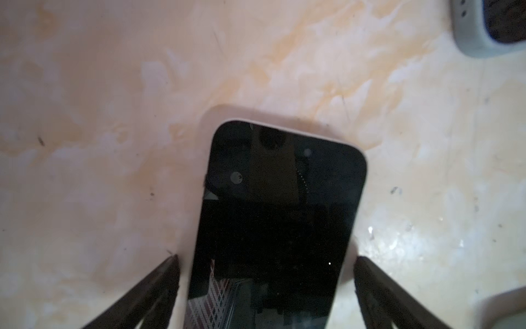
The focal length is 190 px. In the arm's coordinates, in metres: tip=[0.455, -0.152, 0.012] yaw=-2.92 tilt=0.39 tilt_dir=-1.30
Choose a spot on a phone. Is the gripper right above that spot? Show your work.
Phone: pixel (285, 181)
Going straight down, the gripper lands at: (265, 268)
Offset right in the image ≈ 0.011 m
Offset up in the image ≈ 0.043 m
Image right, in the arm's axes = (cos(yaw), sin(yaw)) = (cos(-2.92), sin(-2.92)) = (-0.976, -0.220)
Image up, in the arm's axes = (-sin(yaw), cos(yaw)) = (0.220, -0.976)
Move = offset right × image right + offset up × image up = 0.011 × (-0.976, -0.220) + 0.043 × (0.220, -0.976) = (-0.001, -0.044) m
New position = tip + move = (0.455, -0.152) + (-0.001, -0.044) = (0.454, -0.196) m
Length of the move = √((-0.001)² + (-0.044)²) = 0.044 m
Lined up (within 0.02 m)? 0.044 ≥ 0.02, so no
